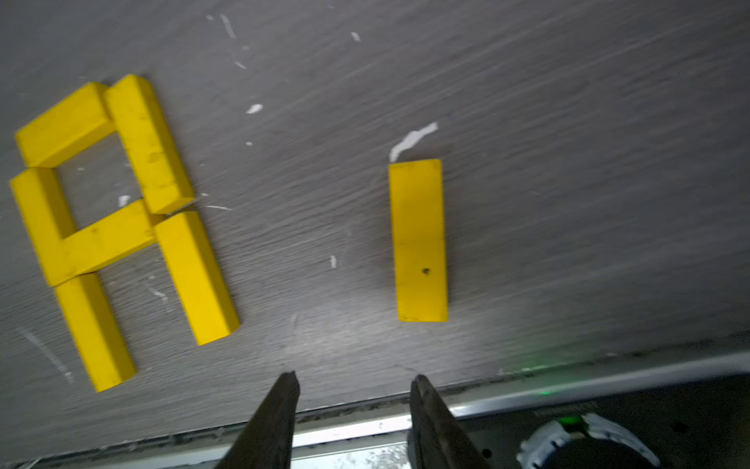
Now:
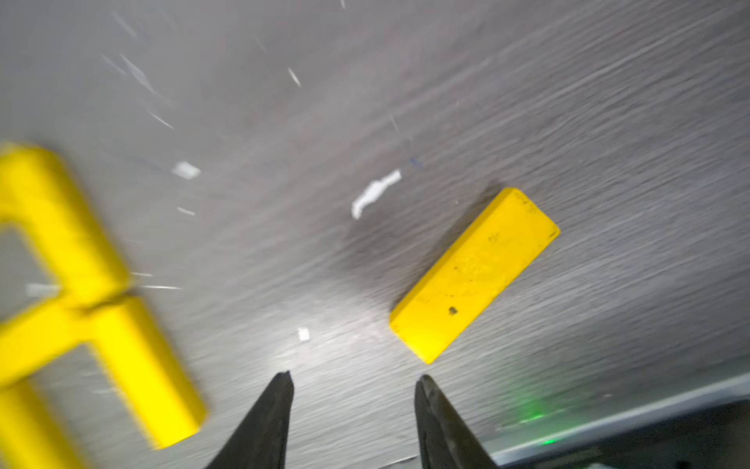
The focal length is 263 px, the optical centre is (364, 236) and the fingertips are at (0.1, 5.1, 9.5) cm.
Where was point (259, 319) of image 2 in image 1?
[296, 244]
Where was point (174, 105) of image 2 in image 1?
[249, 49]
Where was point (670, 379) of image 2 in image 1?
[679, 346]
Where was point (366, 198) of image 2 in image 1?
[403, 145]
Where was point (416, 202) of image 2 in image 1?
[448, 152]
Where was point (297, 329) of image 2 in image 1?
[327, 256]
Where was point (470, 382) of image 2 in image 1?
[479, 324]
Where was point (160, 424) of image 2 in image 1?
[201, 326]
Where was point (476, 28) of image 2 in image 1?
[519, 3]
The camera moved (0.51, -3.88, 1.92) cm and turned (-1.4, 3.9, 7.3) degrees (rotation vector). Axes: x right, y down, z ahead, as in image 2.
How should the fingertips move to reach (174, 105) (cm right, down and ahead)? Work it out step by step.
Same point in image 1: (249, 49)
Lens distortion: small, but non-square pixels can throw off triangulation
Depth by eye ≈ 14.2 cm
Right of the camera ≈ -10.3 cm
Down from the camera ≈ -6.6 cm
Offset = (right, down, depth) - fingertips = (-10.3, -6.6, 14.2) - (0.1, 5.1, 9.5) = (-10.4, -11.7, 4.7) cm
If I closed now, would that point be between the fingertips? no
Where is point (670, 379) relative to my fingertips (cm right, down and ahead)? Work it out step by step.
Same point in image 1: (679, 346)
Lens distortion: small
Without the rotation = (679, 346) rotated by (1.4, -3.9, -7.3) degrees = (646, 294)
Shift in y = 294 - 379 = -85 px
Pixels from centre = 294 - 236 = 58 px
Depth = (focal length × move down - pixels from centre × move ahead) / shift = (263 × (-3.88) - 58 × 1.92) / (-85) = (-1020.44 - 111.36) / (-85) = -1131.8 / (-85) = 13.3 cm
Right of the camera ≈ 15.6 cm
Down from the camera ≈ 6.8 cm
Offset = (right, down, depth) - fingertips = (15.6, 6.8, 13.3) - (0.1, 5.1, 9.5) = (15.5, 1.7, 3.8) cm
If I closed now, would that point be between the fingertips? no
